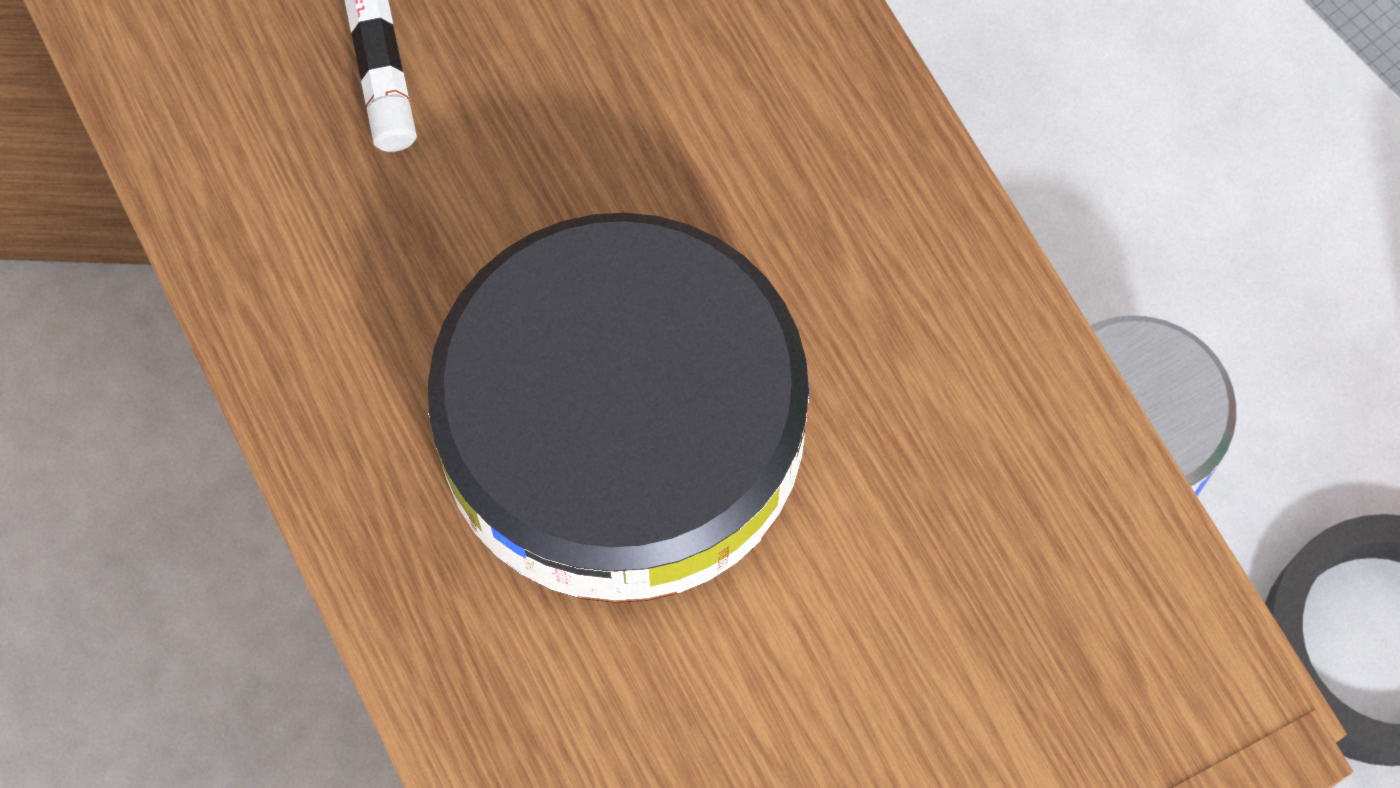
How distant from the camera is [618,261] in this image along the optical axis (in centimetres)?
52.2

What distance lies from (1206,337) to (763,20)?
0.478 meters

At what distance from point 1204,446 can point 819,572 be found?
0.380m

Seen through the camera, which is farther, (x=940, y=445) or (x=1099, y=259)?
(x=1099, y=259)

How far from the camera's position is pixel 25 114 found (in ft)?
2.898

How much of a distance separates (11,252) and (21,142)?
4.56 inches

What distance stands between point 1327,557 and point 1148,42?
0.258m

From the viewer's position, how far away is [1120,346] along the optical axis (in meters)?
0.890

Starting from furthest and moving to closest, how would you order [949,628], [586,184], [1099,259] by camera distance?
[1099,259] → [586,184] → [949,628]

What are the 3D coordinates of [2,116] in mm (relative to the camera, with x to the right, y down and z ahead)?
(-267, -106, 886)

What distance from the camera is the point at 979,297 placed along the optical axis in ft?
1.828

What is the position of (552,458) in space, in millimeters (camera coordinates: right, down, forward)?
(-32, 14, 506)

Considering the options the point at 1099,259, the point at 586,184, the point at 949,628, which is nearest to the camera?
the point at 949,628

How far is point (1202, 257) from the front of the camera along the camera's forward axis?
102.2cm

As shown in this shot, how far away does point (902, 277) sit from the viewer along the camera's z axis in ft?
1.833

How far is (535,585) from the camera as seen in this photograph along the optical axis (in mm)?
533

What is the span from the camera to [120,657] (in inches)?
37.81

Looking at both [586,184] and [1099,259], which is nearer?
[586,184]

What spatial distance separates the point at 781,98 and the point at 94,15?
174 mm

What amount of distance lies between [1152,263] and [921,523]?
513mm

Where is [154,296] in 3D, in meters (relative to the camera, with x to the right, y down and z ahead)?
(-0.239, -0.043, 1.016)

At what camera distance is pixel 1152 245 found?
102.4cm
